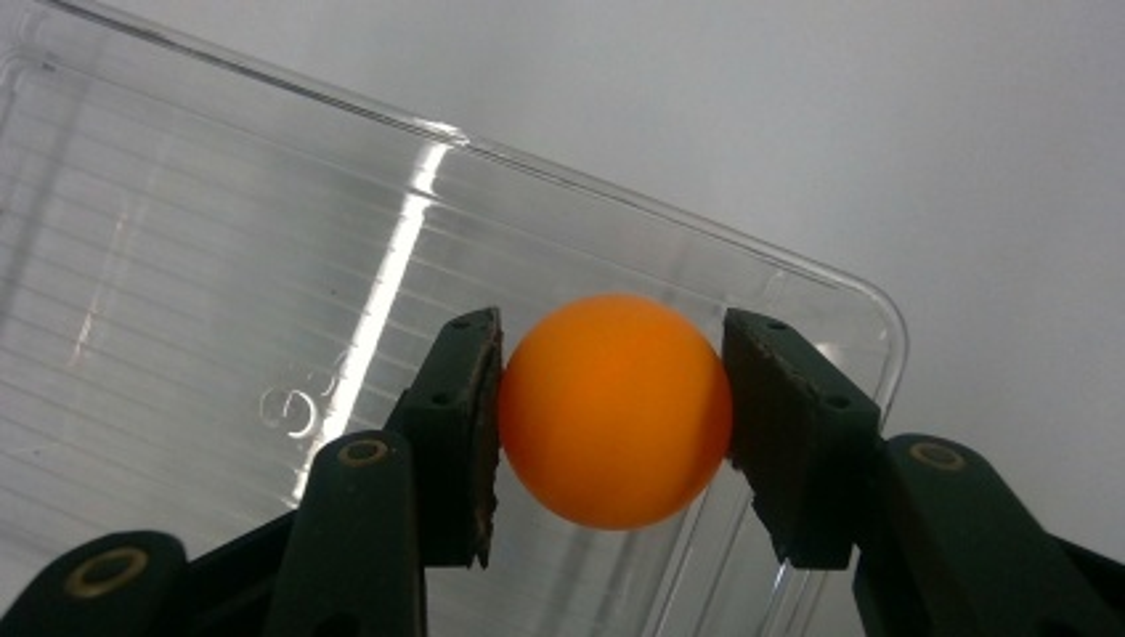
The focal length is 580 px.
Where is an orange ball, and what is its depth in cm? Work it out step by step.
Pixel: (614, 388)
Endpoints: (500, 411), (730, 411)
Apparent size = 730 − 500 = 230 px
True size ≈ 3.4 cm
Distance from the camera = focal length × true size ÷ apparent size = 580 × 3.4 ÷ 230 = 8.6 cm
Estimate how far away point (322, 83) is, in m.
0.186
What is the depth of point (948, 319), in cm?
17.0
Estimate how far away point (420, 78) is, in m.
0.183
